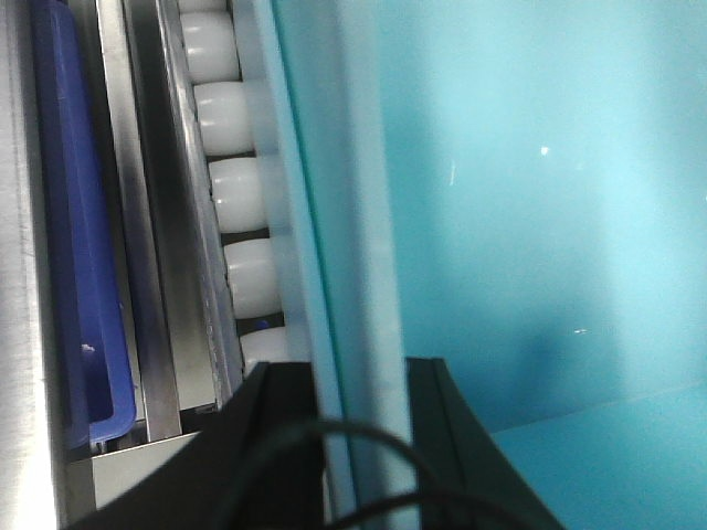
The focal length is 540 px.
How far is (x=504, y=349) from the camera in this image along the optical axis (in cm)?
20.8

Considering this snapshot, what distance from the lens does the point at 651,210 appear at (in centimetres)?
21.1

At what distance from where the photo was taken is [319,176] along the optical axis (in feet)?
0.271

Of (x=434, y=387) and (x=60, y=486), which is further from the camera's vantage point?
(x=60, y=486)

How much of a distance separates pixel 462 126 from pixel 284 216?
12.6 cm

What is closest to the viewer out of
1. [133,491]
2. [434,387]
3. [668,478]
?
[133,491]

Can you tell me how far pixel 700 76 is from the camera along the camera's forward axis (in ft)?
0.690

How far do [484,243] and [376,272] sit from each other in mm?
140

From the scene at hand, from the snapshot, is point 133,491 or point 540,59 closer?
point 133,491

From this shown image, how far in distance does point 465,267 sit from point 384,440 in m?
0.133

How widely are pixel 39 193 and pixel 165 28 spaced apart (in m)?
0.085

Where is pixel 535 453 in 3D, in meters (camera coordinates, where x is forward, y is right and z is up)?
(0.199, 0.071, -0.077)

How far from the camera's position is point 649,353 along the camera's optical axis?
21.6 cm

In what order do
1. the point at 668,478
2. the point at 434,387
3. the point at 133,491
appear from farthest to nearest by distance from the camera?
1. the point at 668,478
2. the point at 434,387
3. the point at 133,491

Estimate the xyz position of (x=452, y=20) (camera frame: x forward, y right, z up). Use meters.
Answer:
(0.197, 0.041, 0.080)

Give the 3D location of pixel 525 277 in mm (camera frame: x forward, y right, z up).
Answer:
(206, 70, -14)

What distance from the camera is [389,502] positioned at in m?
0.077

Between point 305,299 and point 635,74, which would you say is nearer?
point 305,299

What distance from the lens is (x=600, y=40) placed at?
204 mm

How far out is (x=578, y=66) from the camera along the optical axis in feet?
0.667

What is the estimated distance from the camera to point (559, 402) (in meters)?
0.215

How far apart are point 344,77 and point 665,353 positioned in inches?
8.10

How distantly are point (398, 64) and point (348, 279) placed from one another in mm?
136
